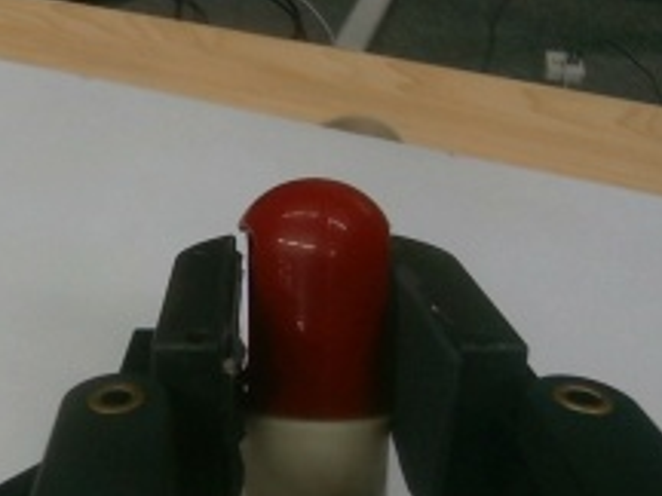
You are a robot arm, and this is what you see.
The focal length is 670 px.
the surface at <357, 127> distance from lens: 14.7 inches
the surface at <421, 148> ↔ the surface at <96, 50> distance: 8.7 inches
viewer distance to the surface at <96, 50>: 16.1 inches
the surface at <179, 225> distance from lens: 11.5 inches
